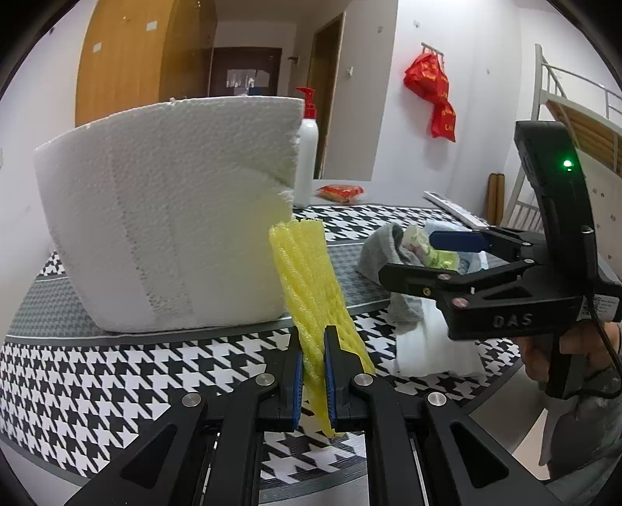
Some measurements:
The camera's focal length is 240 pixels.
what depth is pixel (400, 85) at
(in meters) Reply in plain English. 1.042 m, roughly.
Which has the larger distance to the camera, pixel (311, 138) or pixel (439, 146)? Reply in plain English. Pixel (439, 146), by depth.
What depth would a depth sensor at the camera report for pixel (173, 199) in meters? Reply in plain English. Somewhere near 0.108 m.
Checking: how far is pixel (467, 241) from my camera right now in meters? Reply in plain English. Somewhere near 0.179 m.
Please tell me the depth of pixel (294, 440) as seen from the camera. (in meters) Reply in plain English. 0.117 m.
